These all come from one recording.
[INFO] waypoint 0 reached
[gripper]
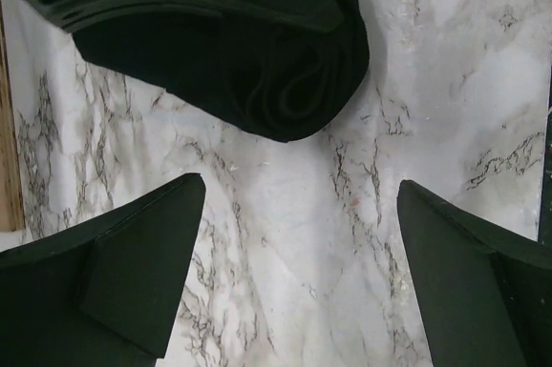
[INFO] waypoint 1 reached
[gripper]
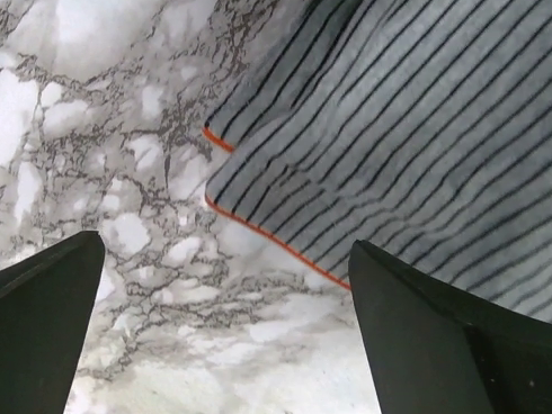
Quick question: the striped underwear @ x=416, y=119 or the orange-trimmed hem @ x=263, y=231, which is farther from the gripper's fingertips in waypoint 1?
striped underwear

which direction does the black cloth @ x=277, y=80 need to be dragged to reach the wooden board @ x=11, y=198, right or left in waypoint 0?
left

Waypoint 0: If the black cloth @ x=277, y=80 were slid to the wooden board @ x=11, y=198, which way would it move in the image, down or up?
down

